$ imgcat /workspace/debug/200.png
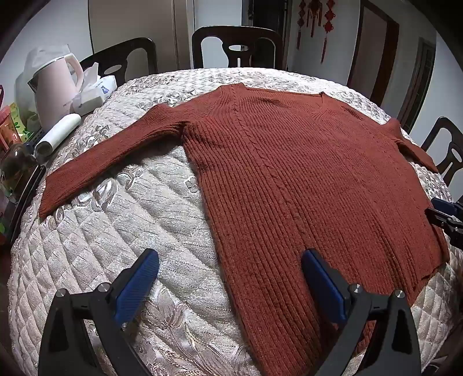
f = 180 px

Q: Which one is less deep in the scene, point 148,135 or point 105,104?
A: Pretty sure it's point 148,135.
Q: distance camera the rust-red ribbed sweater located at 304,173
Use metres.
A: I'd estimate 0.154 metres.
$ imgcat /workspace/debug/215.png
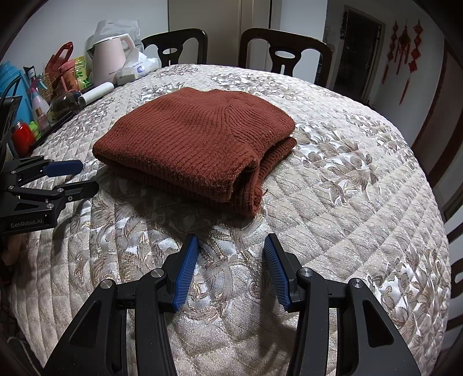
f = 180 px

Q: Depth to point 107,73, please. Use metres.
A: Point 107,73 sits about 0.411 metres away.
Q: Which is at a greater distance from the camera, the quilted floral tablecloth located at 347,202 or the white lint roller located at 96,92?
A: It would be the white lint roller.
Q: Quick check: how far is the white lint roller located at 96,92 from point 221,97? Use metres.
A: Roughly 0.457 metres.
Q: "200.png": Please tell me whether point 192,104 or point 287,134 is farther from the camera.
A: It's point 192,104.
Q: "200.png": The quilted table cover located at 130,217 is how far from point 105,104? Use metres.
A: Estimated: 0.383 metres.
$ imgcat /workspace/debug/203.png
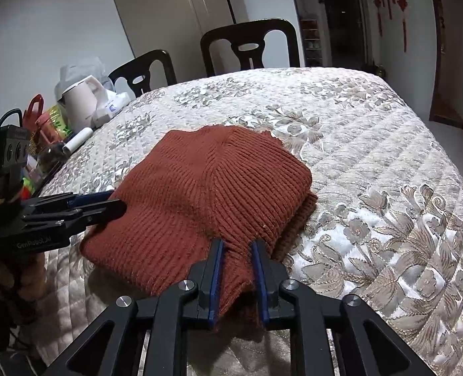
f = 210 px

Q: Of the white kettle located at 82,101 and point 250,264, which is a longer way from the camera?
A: Probably the white kettle located at 82,101.
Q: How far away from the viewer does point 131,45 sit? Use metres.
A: Point 131,45 sits about 1.042 metres away.
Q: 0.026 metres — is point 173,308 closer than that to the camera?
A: no
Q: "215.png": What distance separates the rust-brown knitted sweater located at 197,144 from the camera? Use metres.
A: The camera is 0.134 metres from the rust-brown knitted sweater located at 197,144.
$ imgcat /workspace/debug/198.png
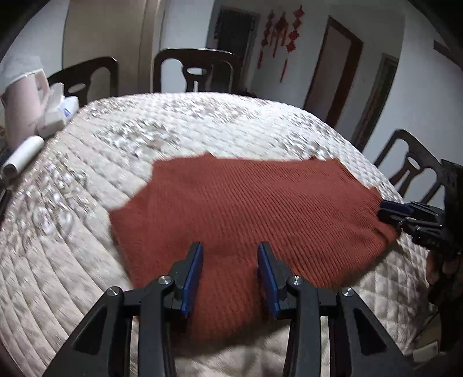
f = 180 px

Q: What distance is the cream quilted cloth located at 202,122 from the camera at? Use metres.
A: 0.345 metres, roughly.
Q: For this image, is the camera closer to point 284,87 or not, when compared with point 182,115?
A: no
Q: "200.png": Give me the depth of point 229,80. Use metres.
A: Its depth is about 0.358 metres.
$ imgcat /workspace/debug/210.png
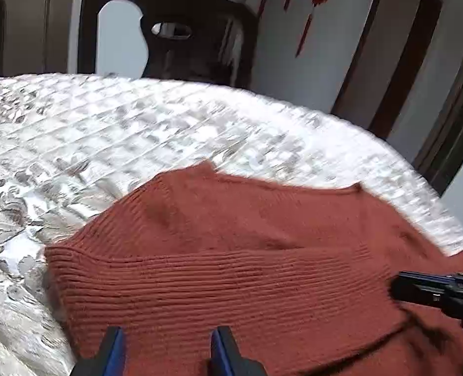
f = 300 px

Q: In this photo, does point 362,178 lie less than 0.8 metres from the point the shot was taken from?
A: yes
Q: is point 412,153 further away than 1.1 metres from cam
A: yes
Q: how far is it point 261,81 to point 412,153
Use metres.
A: The distance is about 1.653 metres.
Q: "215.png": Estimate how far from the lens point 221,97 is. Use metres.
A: 0.222 metres.
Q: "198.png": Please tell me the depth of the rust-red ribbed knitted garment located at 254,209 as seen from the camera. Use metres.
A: I'd say 0.167 metres.
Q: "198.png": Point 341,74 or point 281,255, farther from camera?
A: I think point 341,74.
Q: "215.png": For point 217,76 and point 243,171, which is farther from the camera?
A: Point 217,76 is farther.
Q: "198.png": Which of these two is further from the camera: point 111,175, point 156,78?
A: Point 156,78, I'd say.
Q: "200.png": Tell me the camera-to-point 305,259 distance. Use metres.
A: Looks like 0.101 metres.
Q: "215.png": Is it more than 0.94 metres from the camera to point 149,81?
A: no
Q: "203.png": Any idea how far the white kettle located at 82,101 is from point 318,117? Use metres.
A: 0.795 metres or so.
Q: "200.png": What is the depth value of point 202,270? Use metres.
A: Estimated at 0.111 metres.
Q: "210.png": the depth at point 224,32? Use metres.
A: Estimated at 0.653 metres.
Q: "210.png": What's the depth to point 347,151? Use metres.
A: 0.456 metres or so.
